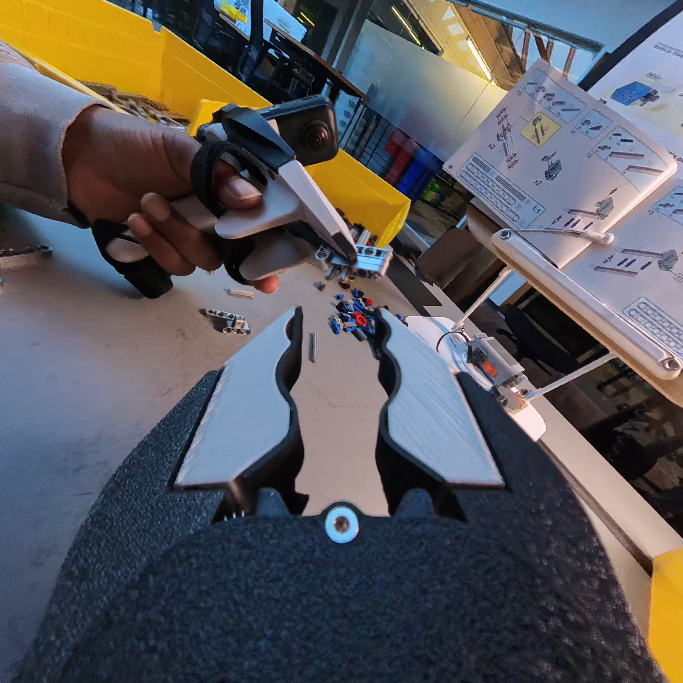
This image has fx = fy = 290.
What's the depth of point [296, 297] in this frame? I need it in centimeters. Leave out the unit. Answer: 32.4
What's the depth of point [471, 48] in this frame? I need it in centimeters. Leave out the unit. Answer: 386.8
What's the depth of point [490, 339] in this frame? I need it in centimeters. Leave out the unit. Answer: 42.3
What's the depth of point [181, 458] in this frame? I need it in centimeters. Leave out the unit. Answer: 6.7
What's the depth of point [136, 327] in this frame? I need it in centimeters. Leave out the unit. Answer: 19.7
